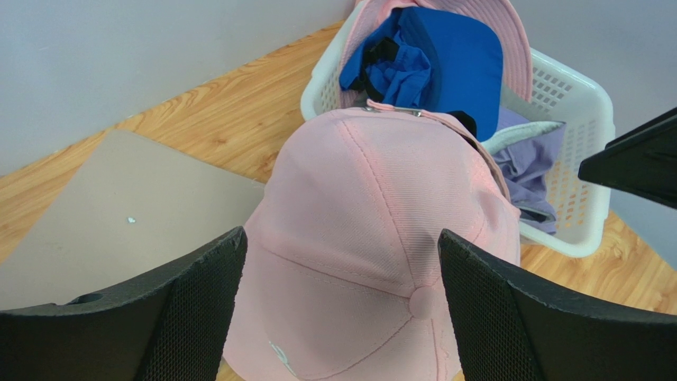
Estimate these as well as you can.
A robot must accept the correct claim about distance to the camera. Which does it accept: the blue cap seen at 446,64 is nearer or the pale pink baseball cap seen at 357,238 is nearer? The pale pink baseball cap is nearer.
To focus on the blue cap seen at 446,64 instead of the pale pink baseball cap seen at 357,238, should a photographer set the lens farther or nearer? Farther.
